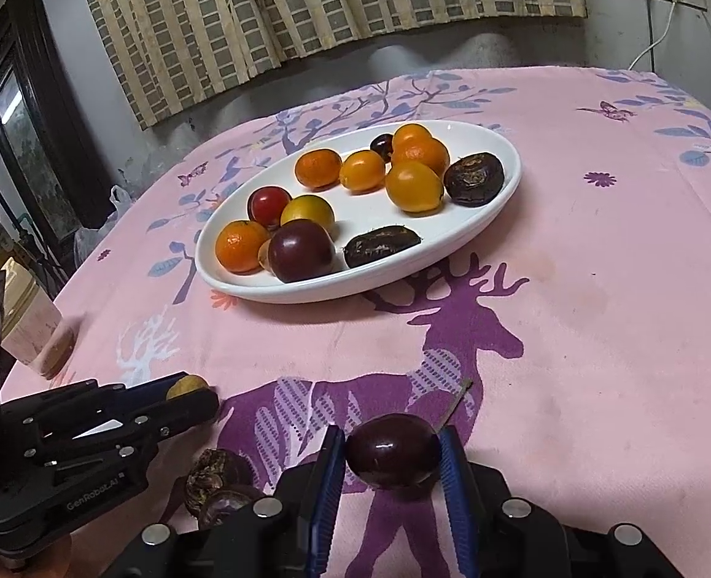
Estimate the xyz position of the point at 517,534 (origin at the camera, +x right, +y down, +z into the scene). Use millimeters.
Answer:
(32, 49, 60)

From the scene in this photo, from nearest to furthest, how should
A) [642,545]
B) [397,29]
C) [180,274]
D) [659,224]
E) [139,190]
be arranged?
[642,545] → [659,224] → [180,274] → [397,29] → [139,190]

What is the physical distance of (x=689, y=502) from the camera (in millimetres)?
81

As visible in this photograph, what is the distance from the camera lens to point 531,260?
0.661 feet

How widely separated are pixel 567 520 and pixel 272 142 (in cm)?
56.1

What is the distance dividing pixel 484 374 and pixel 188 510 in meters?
0.153

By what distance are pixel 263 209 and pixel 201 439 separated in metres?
0.164

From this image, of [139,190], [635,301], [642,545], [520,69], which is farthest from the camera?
[139,190]

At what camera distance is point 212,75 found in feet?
2.979

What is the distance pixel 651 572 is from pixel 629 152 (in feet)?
1.120

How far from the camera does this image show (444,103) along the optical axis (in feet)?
1.504

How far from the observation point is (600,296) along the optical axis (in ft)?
0.542

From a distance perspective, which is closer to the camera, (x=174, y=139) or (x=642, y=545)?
(x=642, y=545)

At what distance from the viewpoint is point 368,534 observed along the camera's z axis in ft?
0.410

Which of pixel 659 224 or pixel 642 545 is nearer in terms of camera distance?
pixel 642 545

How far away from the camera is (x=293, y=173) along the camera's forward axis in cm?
37.6

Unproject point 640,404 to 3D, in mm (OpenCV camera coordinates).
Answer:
(118, 44, 119)

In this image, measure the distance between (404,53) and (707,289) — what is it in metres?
1.021

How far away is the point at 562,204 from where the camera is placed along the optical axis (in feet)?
0.760

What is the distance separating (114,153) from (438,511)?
5.891ft

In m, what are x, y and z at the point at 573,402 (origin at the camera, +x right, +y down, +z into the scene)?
(0.090, 0.045, 0.133)

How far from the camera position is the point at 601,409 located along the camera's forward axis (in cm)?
12.5

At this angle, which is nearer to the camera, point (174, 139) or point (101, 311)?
point (101, 311)
